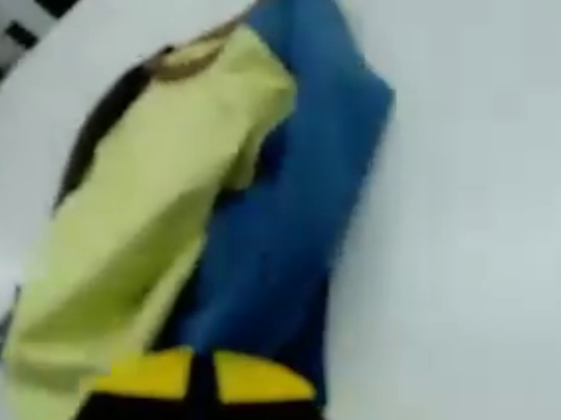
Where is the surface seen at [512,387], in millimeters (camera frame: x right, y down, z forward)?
(74, 55, 105)

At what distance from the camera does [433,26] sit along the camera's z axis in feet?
0.622

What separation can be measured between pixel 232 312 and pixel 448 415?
0.080 meters

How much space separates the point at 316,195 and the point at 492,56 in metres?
0.103

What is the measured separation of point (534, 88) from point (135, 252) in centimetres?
18.4

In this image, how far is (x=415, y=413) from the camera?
120 millimetres

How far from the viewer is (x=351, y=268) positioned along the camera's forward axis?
16.1cm

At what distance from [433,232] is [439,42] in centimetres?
9.8

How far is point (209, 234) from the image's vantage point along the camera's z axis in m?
0.182

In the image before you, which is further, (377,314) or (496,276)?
(377,314)

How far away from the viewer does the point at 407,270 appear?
0.147 meters

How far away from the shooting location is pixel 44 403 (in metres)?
0.165

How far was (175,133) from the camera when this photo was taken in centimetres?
27.4

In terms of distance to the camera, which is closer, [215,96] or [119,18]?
[215,96]

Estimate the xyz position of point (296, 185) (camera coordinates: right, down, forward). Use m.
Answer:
(0.006, -0.009, 0.159)

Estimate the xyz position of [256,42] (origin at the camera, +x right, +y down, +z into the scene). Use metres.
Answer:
(-0.012, -0.102, 0.239)

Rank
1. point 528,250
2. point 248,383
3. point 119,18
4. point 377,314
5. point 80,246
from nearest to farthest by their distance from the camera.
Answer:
point 248,383, point 528,250, point 377,314, point 80,246, point 119,18

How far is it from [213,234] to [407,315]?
90 millimetres

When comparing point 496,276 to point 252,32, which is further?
point 252,32

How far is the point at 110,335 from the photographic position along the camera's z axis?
16.6 cm

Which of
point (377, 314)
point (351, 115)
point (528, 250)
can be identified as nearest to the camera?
point (528, 250)

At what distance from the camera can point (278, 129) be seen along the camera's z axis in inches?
7.81

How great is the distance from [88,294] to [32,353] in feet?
0.146
